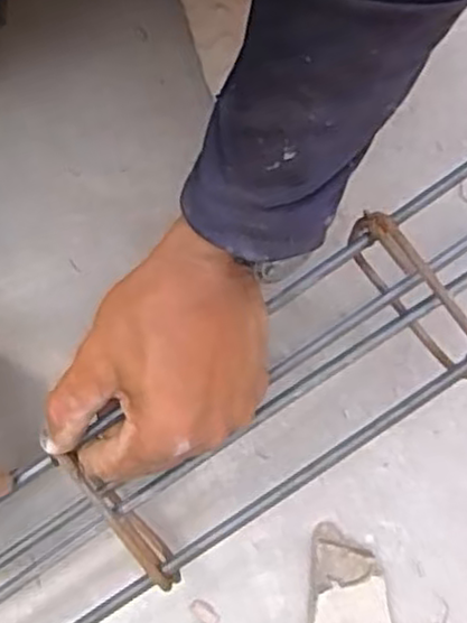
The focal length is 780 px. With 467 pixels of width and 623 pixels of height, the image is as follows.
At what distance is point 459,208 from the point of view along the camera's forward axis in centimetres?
56.9

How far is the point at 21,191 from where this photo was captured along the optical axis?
53.5 centimetres

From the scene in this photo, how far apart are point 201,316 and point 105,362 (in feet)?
0.170

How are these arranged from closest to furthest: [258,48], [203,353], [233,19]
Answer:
[258,48] < [203,353] < [233,19]

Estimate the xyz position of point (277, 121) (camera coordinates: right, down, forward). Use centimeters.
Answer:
(1.7, -7.7, 31.2)

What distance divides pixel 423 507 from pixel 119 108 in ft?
1.114

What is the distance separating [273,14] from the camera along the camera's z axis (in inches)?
11.98

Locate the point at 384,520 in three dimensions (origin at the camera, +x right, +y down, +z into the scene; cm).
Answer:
(9.4, 13.1, 51.8)

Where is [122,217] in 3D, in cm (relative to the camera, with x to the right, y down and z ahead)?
(-7.9, -6.7, 54.1)

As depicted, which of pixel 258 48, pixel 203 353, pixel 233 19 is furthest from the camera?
pixel 233 19

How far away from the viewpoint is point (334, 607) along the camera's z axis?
488mm

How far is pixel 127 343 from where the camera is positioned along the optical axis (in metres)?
0.360

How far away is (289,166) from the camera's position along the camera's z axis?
319 millimetres

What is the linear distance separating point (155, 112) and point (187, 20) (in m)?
0.071

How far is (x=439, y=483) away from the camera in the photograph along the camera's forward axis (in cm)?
52.7

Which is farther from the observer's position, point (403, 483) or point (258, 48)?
point (403, 483)

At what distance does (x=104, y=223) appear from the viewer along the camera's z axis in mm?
540

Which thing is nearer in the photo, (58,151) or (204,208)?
(204,208)

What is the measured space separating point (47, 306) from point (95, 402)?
17.0 centimetres

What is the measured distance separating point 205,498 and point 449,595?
0.161m

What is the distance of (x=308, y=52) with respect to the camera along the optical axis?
29.4 centimetres

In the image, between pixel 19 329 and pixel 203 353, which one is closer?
pixel 203 353

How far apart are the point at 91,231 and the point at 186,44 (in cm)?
15.7
